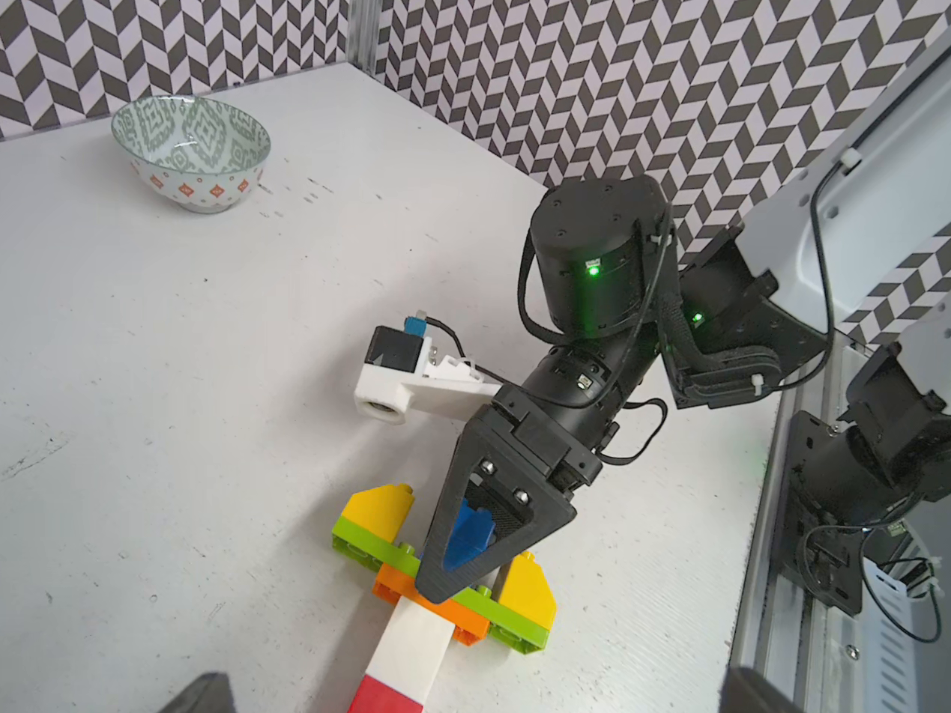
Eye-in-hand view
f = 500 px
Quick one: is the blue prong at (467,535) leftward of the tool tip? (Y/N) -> N
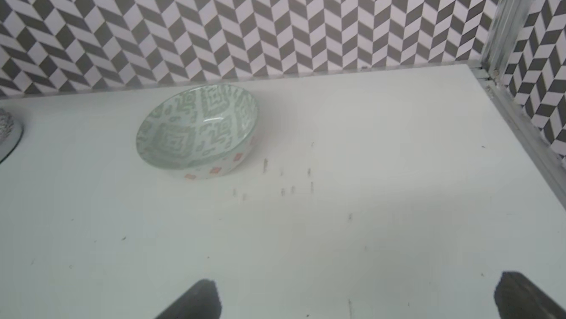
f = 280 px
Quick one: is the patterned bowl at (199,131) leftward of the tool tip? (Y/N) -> Y
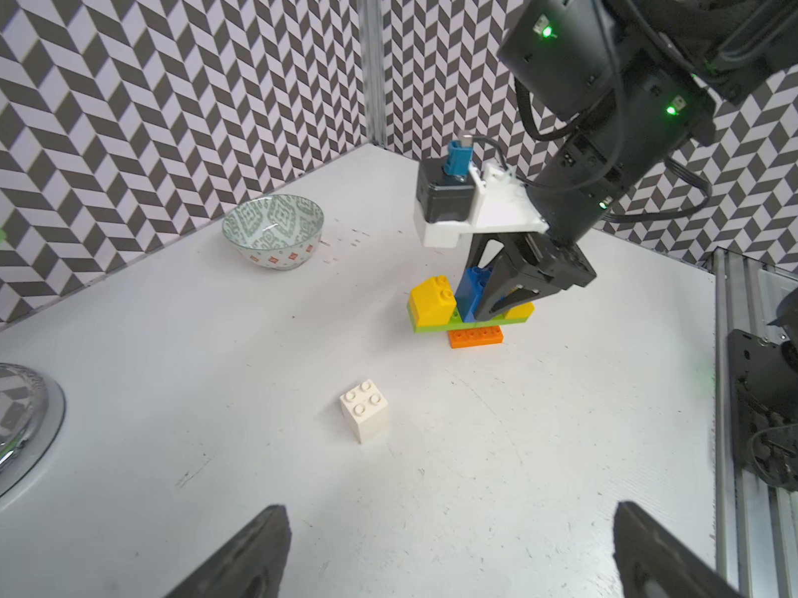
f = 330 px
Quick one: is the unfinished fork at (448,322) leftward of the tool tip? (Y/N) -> N
